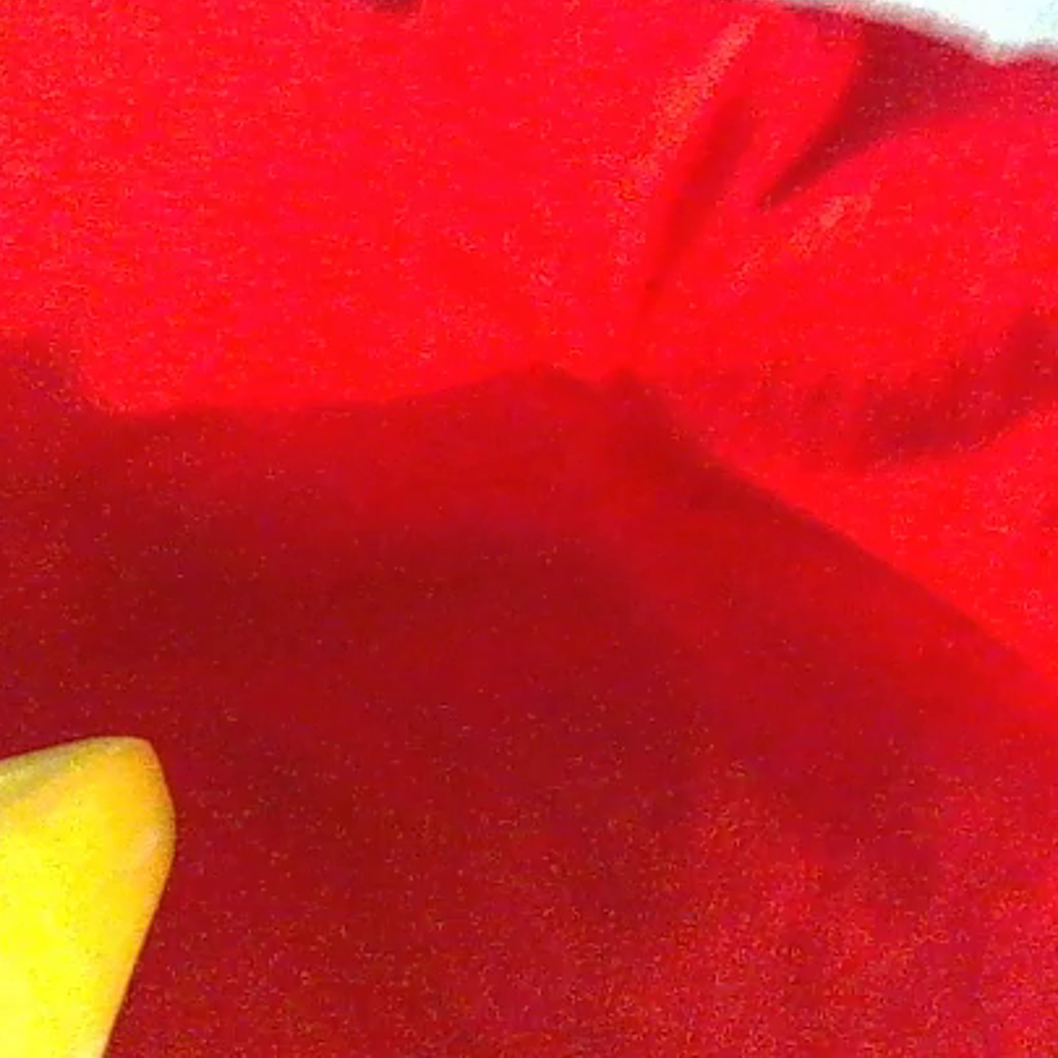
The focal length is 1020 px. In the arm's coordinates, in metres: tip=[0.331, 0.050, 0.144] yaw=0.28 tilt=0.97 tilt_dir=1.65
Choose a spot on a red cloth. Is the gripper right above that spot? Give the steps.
Red cloth: pixel (536, 406)
Where the gripper would land: (573, 845)
Error right in the image ≈ -0.008 m
Error up in the image ≈ 0.066 m
Image right, in the arm's axes = (cos(yaw), sin(yaw)) = (cos(0.28), sin(0.28)) = (0.961, 0.276)
Image up, in the arm's axes = (-sin(yaw), cos(yaw)) = (-0.276, 0.961)
Move = error right × image right + error up × image up = -0.008 × (0.961, 0.276) + 0.066 × (-0.276, 0.961) = (-0.026, 0.061) m
New position = tip + move = (0.331, 0.050) + (-0.026, 0.061) = (0.305, 0.111) m
Length of the move = √((-0.026)² + 0.061²) = 0.066 m
Lined up (within 0.02 m)? 0.066 ≥ 0.02, so no
